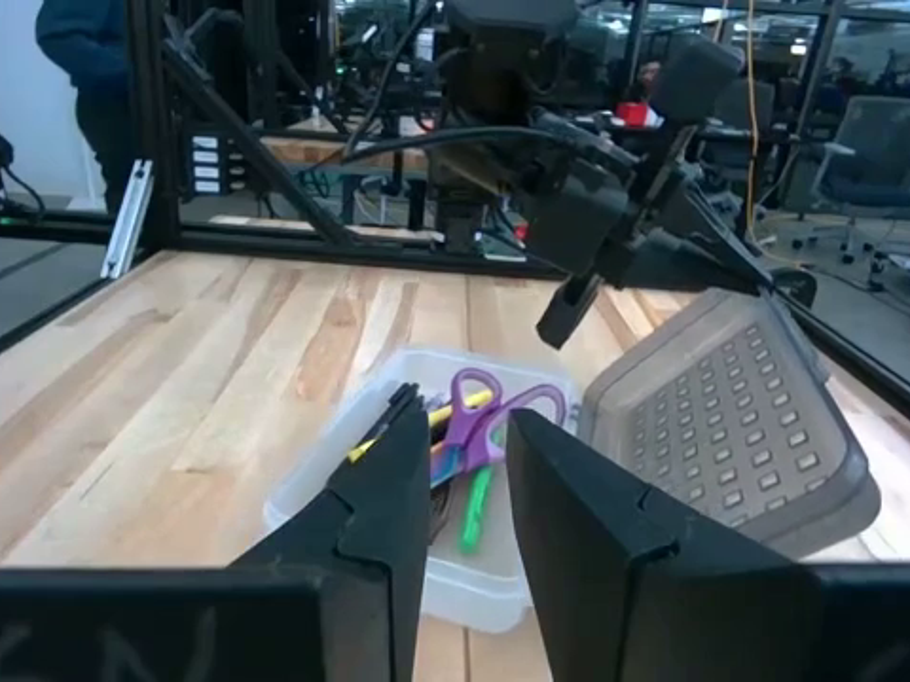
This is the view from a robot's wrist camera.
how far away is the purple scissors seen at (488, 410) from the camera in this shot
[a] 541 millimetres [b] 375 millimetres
b

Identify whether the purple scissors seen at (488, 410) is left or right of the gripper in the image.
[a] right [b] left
a

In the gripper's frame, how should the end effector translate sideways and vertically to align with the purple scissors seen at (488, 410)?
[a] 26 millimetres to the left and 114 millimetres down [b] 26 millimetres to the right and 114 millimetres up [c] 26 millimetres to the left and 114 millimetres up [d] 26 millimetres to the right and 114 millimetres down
d

